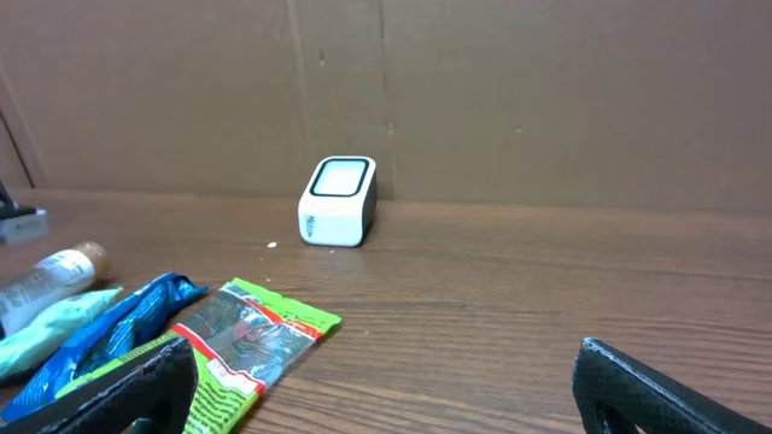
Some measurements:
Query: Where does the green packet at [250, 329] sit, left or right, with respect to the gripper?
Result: Left.
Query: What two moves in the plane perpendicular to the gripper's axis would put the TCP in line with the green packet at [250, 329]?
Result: 12.3 centimeters left and 17.3 centimeters down.
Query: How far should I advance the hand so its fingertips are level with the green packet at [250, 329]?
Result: 20.9 centimeters.
